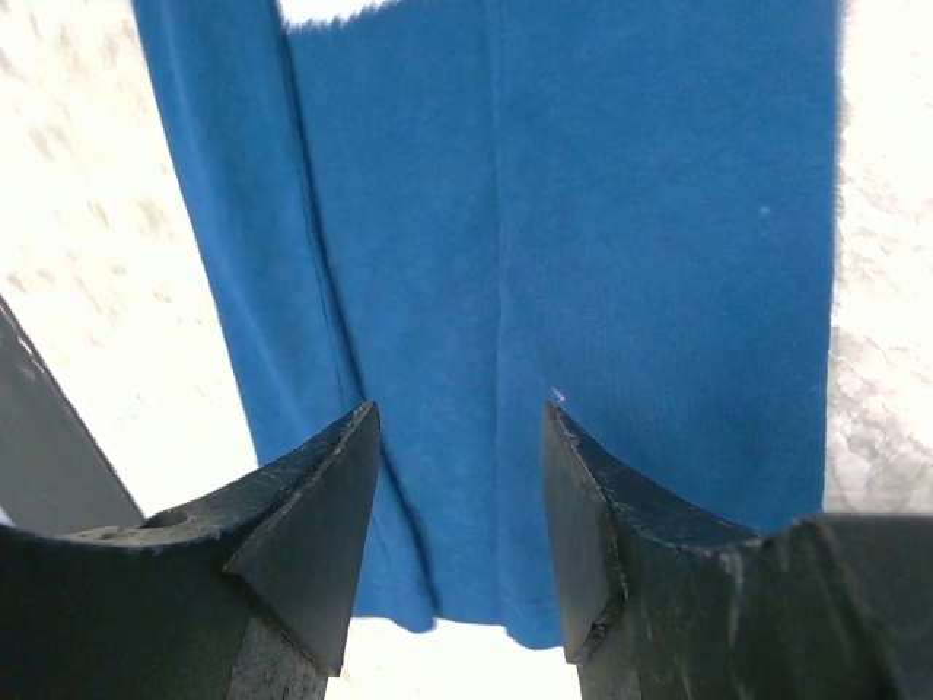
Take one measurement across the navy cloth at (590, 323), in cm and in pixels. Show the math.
Actual size: about 24.8 cm
Edges: (222, 323), (828, 323)
Size in pixels = 828 - 222 = 606 px
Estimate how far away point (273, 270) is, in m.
0.250
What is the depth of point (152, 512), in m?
0.334
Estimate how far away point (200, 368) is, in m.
0.286
